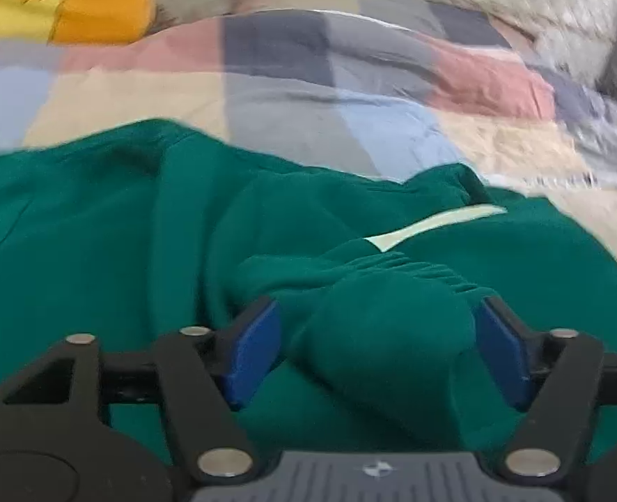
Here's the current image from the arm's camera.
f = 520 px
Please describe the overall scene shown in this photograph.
A rumpled green garment or piece of fabric lies in front of a dark gripper with two blue-padded jaws. Behind it is a cloth patterned with blocks of pink, cream, grey and blue. A yellow and orange item is partly visible at the upper left, and a pale, crumpled material is visible at the upper right.
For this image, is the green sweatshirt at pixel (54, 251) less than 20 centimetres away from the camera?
nope
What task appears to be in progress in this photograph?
The gripper appears to be handling a green piece of fabric, possibly in order to pick it up or fold it.
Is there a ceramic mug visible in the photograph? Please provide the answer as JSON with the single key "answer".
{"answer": "no"}
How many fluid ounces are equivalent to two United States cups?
Two United States cups are equivalent to 16 United States fluid ounces.
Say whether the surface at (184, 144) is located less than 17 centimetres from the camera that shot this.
nope
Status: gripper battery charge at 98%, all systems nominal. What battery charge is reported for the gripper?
The reported gripper battery charge is 98%.
